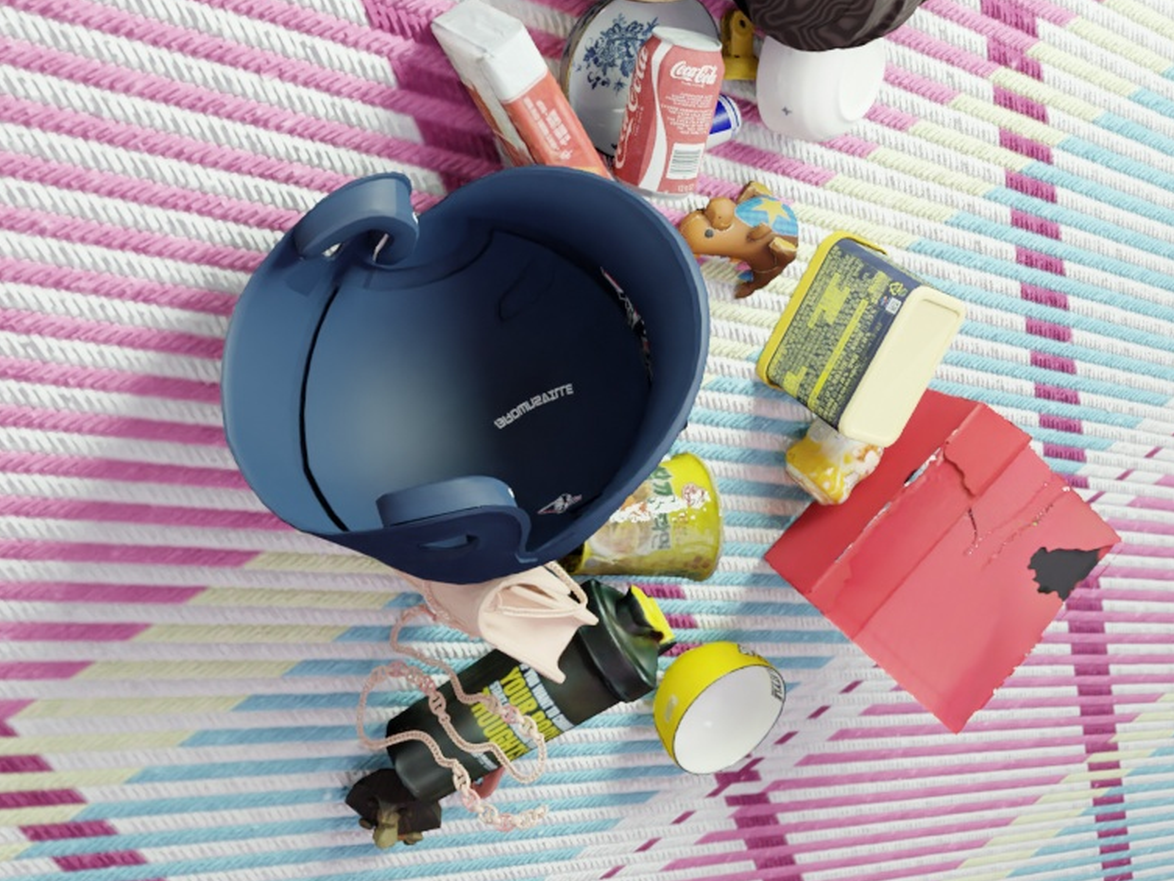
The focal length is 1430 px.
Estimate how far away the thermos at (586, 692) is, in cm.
106.7
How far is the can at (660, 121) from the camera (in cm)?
87.7
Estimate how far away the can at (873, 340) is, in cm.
110.1
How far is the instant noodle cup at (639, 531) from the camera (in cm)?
107.4
